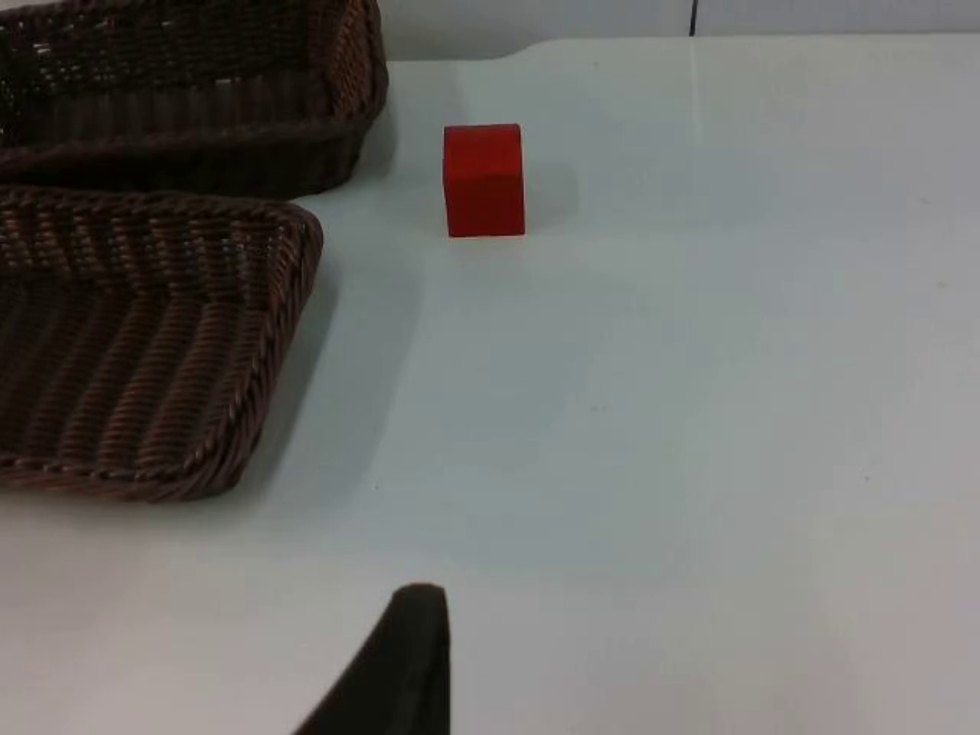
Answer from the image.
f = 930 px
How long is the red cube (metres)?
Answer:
~0.07 m
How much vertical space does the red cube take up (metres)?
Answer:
~0.05 m
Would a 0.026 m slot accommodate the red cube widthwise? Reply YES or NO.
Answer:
NO
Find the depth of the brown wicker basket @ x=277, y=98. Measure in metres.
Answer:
~0.68 m
